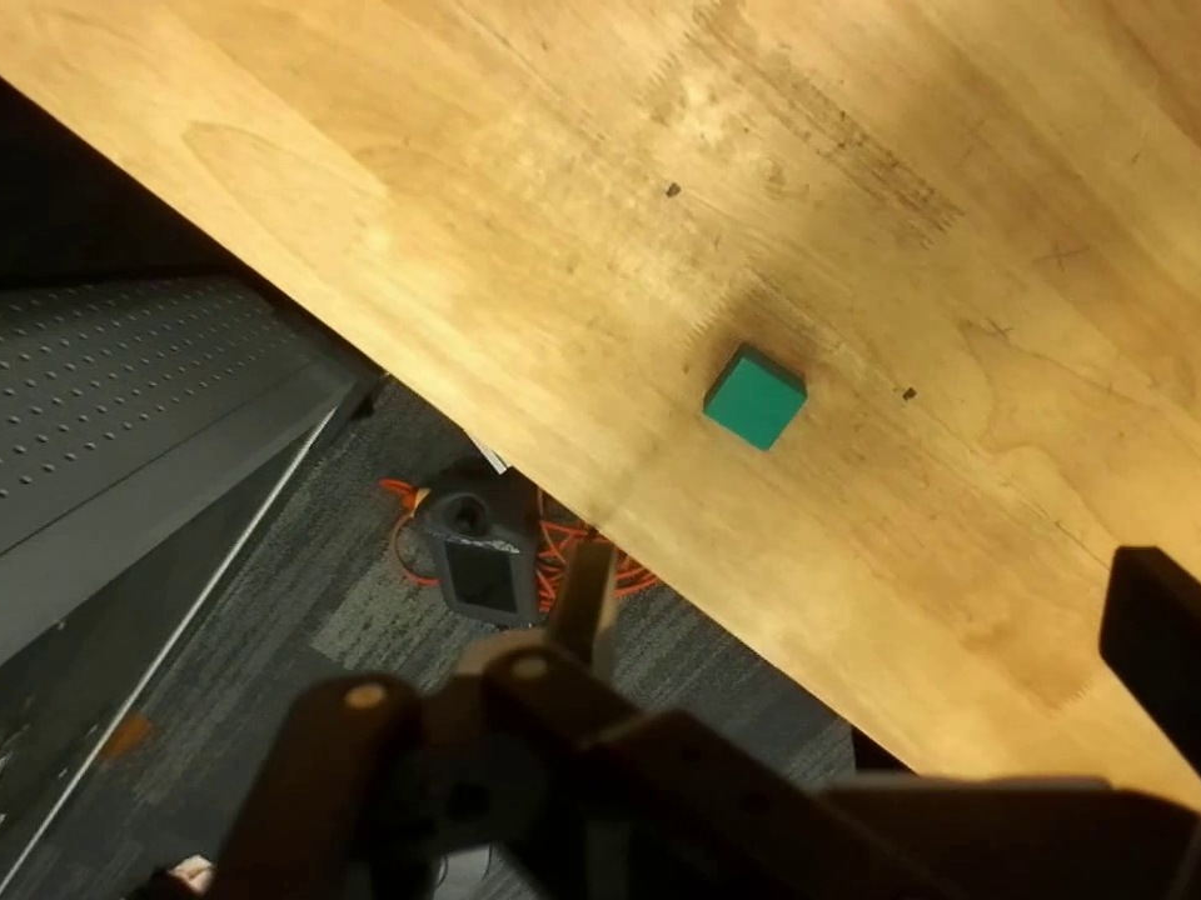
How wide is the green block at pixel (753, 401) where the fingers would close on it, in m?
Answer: Probably around 0.038 m.
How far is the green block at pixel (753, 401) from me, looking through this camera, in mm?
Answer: Somewhere near 395 mm.
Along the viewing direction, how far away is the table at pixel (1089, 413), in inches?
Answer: 16.3 in.
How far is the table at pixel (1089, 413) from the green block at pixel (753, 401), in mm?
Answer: Best guess: 154 mm.
